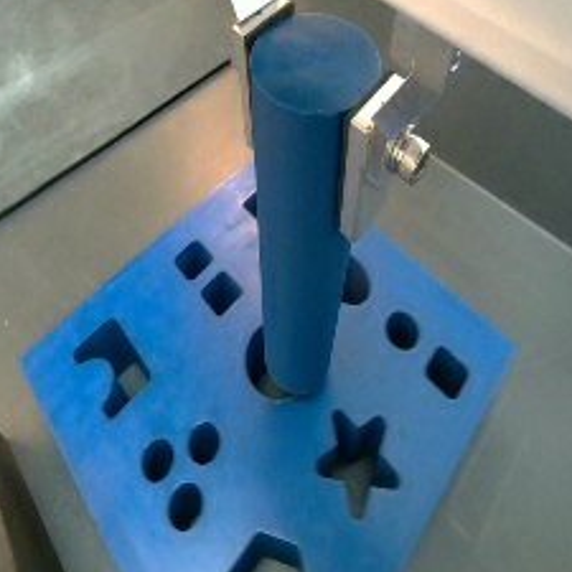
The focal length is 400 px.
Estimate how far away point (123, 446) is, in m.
0.225
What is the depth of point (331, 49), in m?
0.117
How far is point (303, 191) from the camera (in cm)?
12.0
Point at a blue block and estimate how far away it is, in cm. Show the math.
Pixel: (148, 395)
Edges: (77, 312), (438, 500)
Span in the image = √((438 - 77)² + (500 - 312)²) = 407 px
Real span ≈ 24.2 cm
Depth = focal length × real span / span in the image = 400 × 24.2 / 407 = 23.8 cm
